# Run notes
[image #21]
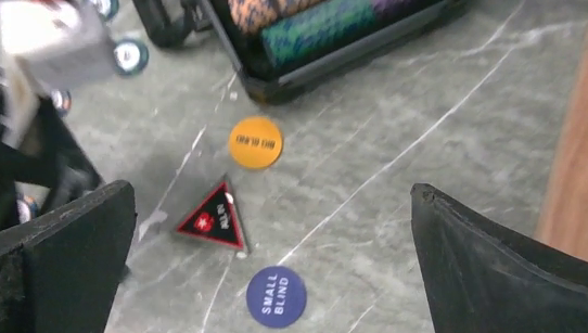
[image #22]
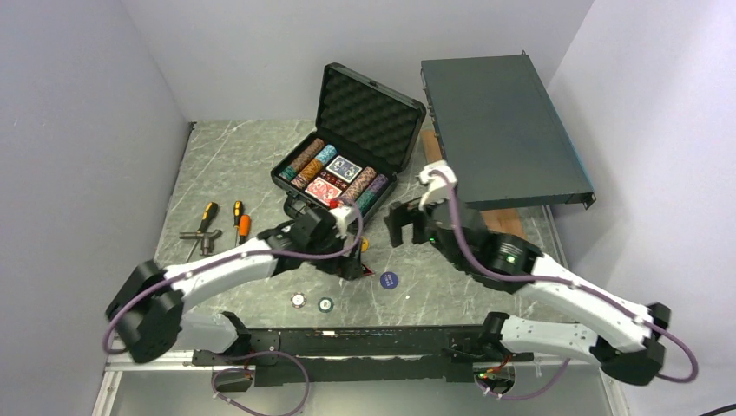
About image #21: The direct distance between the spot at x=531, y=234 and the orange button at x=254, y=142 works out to 24 centimeters.
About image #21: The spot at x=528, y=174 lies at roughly 40 centimeters from the camera.
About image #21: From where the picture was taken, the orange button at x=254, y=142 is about 42 centimeters away.
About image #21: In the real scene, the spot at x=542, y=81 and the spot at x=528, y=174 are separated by 9 centimeters, point to point.
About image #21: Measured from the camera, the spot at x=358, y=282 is 39 centimeters away.
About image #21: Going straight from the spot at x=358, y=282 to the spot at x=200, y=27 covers 26 centimeters.
